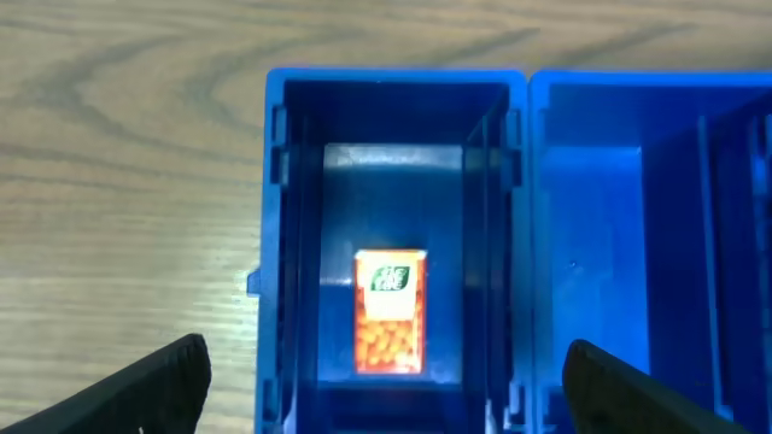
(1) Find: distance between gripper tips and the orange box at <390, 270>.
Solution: About 9.8 centimeters.
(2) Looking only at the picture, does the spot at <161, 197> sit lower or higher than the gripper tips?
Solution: Higher.
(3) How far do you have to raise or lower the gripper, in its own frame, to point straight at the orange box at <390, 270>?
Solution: Down by 3.5 centimeters.
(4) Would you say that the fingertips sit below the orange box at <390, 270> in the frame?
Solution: Yes.
